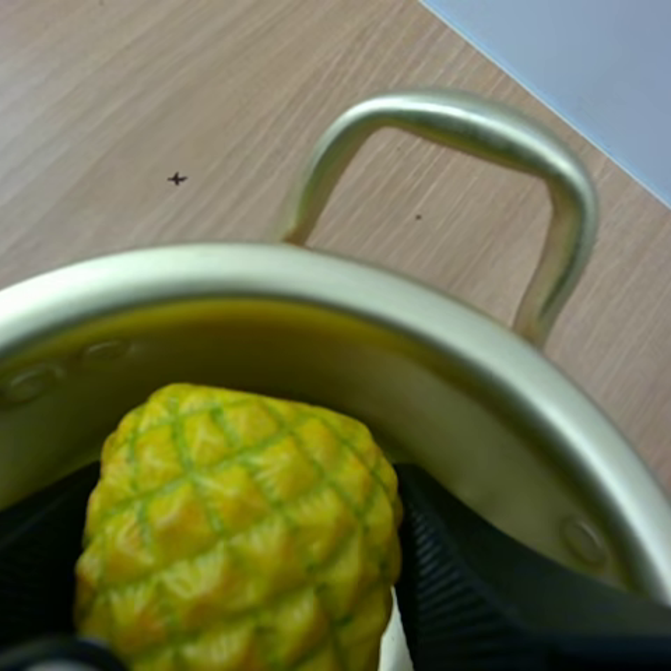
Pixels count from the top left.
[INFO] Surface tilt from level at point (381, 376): 74°
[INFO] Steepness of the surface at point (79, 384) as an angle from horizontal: 73°
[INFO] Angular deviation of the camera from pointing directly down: 17°
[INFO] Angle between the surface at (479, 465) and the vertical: 13°
